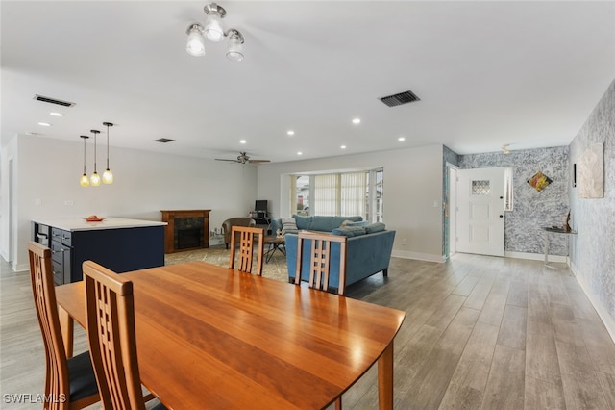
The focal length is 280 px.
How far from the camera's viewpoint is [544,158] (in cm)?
593

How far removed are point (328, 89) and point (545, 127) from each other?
369 cm

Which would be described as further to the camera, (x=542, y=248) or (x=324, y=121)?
(x=542, y=248)

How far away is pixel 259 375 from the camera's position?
85cm

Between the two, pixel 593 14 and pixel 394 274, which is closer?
pixel 593 14

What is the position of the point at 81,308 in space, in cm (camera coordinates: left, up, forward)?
(112, -51, 140)

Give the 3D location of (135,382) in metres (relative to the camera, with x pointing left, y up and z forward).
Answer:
(0.44, -0.45, 0.72)

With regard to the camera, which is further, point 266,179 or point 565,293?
point 266,179

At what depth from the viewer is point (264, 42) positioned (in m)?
2.07

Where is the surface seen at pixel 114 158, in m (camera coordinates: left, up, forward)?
(4.12, 1.00, 6.03)

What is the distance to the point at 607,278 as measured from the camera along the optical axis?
2.86m

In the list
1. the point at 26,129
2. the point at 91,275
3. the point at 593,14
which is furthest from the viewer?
the point at 26,129

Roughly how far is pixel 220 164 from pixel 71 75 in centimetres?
545

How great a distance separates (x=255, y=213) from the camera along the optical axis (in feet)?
28.2

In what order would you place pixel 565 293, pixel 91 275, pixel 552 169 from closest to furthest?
pixel 91 275
pixel 565 293
pixel 552 169

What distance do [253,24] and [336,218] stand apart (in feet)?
18.1

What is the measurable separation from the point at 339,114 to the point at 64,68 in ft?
9.35

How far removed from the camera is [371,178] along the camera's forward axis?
23.6 feet

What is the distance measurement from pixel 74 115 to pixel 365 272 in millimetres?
4587

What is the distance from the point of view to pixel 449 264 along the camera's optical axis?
18.3ft

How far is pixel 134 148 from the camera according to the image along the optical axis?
6254 mm

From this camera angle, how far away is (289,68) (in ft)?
8.12

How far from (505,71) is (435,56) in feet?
2.51
